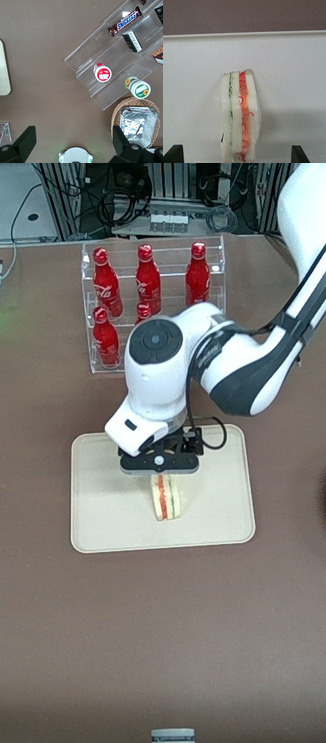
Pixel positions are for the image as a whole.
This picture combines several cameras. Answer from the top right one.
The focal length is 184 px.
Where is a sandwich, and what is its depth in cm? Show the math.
Position in the image: (239, 118)
Edges: (221, 120), (261, 120)
Span in pixels = 261 - 221 = 40 px
Real span ~ 5.1 cm
Depth = focal length * real span / span in pixels = 184 * 5.1 / 40 = 23.5 cm
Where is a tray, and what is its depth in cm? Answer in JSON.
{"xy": [312, 77], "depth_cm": 30.5}
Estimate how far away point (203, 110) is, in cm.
30.4
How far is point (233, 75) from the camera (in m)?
0.290
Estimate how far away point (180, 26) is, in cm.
29.5
